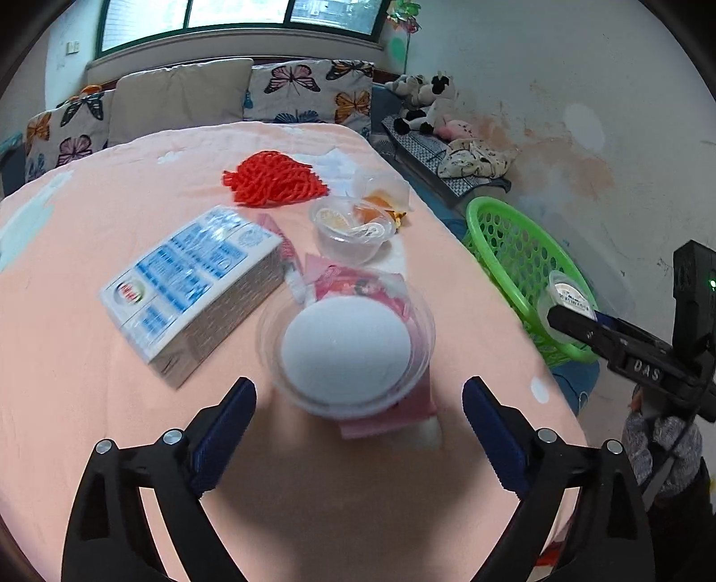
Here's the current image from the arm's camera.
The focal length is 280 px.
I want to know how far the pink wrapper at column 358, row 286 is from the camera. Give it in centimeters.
17.5 cm, roughly.

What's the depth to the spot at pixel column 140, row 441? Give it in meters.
I'd estimate 0.101 m.

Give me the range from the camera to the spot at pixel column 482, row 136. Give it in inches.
Maybe 38.2 in.

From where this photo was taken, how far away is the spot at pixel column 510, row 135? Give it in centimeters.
Maybe 84.2 cm.

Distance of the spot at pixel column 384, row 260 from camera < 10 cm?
No

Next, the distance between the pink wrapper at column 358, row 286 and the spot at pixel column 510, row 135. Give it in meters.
The distance is about 1.145 m.

